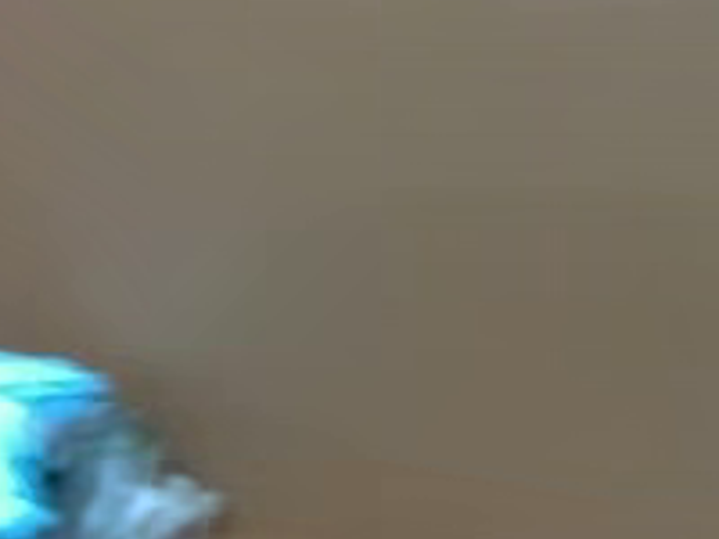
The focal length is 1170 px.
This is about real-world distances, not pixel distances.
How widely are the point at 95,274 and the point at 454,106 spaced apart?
36.1 centimetres

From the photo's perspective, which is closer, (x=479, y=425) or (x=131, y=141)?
(x=479, y=425)

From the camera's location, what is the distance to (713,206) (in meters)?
0.632

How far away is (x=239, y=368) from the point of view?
34.67 inches

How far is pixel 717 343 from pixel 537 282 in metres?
0.119

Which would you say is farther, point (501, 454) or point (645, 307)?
point (501, 454)

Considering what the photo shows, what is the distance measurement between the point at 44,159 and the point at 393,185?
32.8 centimetres

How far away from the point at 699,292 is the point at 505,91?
16.8 centimetres

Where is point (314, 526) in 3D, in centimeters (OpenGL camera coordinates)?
(-2.7, -18.1, -86.7)

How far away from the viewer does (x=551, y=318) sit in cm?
71.1

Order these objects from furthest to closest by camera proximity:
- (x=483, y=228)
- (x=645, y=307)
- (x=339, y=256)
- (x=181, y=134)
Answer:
(x=181, y=134)
(x=339, y=256)
(x=483, y=228)
(x=645, y=307)

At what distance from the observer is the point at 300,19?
780mm

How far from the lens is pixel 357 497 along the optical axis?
32.95 inches

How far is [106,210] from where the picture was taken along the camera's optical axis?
931 millimetres

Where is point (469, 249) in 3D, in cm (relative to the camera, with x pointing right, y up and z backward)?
(7.1, 1.3, -73.8)

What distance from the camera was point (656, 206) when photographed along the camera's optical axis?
2.143 feet

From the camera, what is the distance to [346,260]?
2.620ft

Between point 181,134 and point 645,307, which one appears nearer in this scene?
point 645,307

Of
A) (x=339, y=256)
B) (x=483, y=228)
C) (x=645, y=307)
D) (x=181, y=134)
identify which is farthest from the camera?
(x=181, y=134)

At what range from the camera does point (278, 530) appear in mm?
891

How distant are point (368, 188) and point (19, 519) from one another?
281 mm

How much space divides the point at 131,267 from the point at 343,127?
23.5cm

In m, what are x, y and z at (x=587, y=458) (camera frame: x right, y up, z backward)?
(0.142, -0.116, -0.715)
